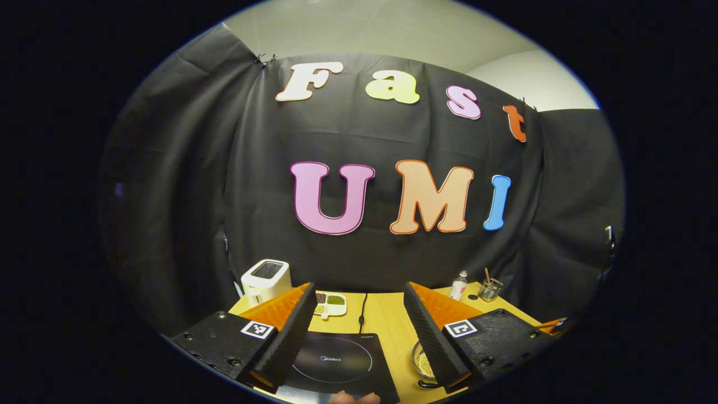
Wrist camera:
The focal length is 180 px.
depth of point column 345, row 214
(Unit: inches)

25.2 inches.

Find the distance between point column 364, row 325 and the camera. (Unit: inches)

18.2 inches.

Which has the lower depth value, point column 405, row 321 or point column 415, row 74?

Point column 405, row 321.

depth of point column 421, row 171
(Unit: inches)

24.4 inches.

does point column 504, row 274 sit further than 60 inches away from the lens
Answer yes or no.

No.

need distance point column 334, row 288 to point column 364, row 325
(Unit: inches)

9.9 inches.

How far does point column 334, row 288 lie from the point of view of this shot (inches)?

26.6 inches.

In the actual world, point column 415, row 74 is how far from point column 345, row 214 (inches)?

30.8 inches.

